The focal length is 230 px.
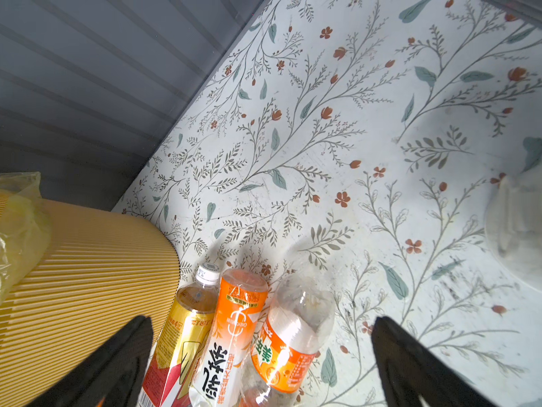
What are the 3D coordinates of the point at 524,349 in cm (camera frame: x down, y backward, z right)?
(10.0, -17.8, 18.7)

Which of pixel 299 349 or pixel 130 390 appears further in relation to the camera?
pixel 299 349

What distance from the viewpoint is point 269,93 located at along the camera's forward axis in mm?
339

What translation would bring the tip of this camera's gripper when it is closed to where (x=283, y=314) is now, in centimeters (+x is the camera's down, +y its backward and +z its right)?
(5.3, -13.1, 1.6)

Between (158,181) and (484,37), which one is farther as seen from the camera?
(158,181)

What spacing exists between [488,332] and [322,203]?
6.66 inches

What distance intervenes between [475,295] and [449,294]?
17 mm

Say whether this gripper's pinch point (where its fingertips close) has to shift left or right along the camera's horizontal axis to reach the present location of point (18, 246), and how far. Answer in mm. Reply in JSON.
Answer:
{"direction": "left", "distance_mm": 223}

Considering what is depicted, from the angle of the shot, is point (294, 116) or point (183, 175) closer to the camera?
point (294, 116)

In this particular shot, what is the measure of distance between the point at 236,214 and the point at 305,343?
0.601 feet

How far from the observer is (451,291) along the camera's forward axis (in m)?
0.203

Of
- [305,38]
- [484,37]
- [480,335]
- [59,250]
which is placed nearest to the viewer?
[480,335]

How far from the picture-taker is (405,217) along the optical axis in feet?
0.750

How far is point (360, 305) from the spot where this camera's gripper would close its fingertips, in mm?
179

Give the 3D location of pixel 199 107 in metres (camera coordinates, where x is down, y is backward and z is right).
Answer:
(-0.170, -0.422, -0.137)

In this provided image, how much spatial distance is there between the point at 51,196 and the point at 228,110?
42.8cm

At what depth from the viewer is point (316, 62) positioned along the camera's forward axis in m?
0.305

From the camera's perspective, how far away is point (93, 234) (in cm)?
29.3

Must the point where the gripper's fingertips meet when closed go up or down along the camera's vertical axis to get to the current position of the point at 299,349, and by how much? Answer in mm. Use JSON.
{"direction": "down", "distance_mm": 75}

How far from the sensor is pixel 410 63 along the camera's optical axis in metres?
0.246

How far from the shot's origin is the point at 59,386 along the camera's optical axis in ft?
0.196

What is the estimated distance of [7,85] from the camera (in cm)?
31.0

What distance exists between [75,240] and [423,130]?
15.86 inches

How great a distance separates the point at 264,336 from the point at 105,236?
0.809 feet

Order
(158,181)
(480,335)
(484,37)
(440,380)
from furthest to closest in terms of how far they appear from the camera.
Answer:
(158,181)
(484,37)
(480,335)
(440,380)

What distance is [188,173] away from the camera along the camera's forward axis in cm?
41.0

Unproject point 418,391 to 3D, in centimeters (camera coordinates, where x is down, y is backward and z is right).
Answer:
(5.4, -7.3, 4.5)
